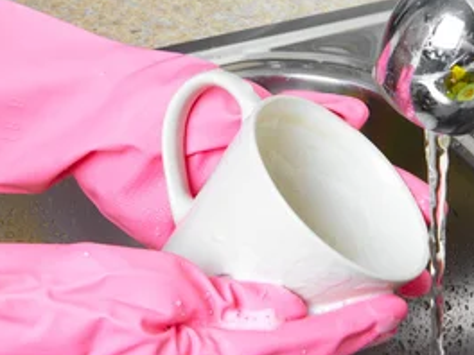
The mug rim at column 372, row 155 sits 88 centimeters from the camera.
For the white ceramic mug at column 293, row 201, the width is 8 centimeters.
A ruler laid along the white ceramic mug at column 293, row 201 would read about 12 centimeters.
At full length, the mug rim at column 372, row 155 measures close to 10 centimeters.
